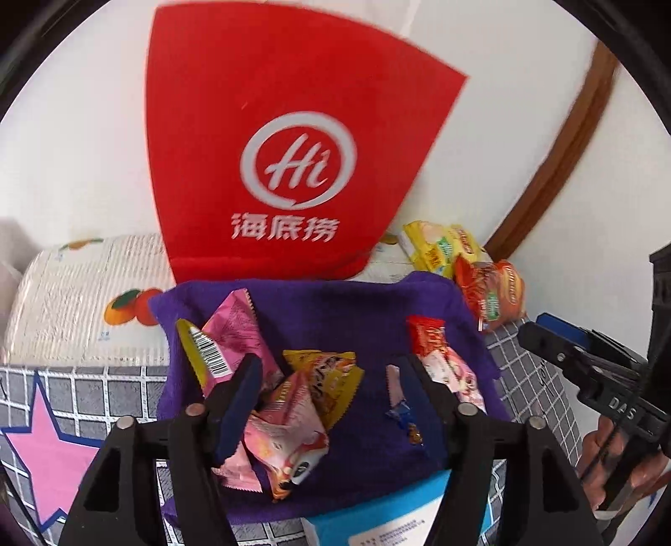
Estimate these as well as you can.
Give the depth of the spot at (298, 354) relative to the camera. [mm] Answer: 239 mm
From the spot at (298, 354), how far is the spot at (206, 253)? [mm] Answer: 132 mm
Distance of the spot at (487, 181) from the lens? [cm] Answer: 41.4 cm
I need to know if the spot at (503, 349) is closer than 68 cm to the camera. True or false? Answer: true
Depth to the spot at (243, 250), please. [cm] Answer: 23.4 cm
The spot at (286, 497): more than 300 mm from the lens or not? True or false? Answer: false
